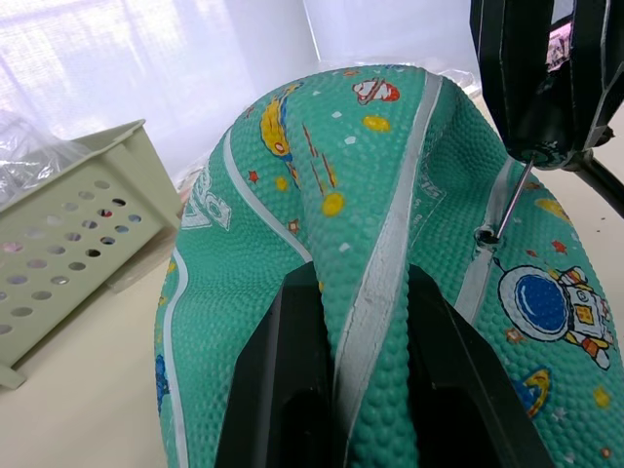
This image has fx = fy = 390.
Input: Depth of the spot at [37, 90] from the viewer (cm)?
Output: 54.2 cm
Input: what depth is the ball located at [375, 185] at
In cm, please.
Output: 7.6 cm
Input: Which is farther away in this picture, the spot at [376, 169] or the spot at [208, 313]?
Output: the spot at [208, 313]
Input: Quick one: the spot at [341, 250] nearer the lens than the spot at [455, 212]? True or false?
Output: true
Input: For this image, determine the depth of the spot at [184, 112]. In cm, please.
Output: 71.6 cm
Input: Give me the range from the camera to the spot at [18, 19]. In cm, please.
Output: 52.0 cm
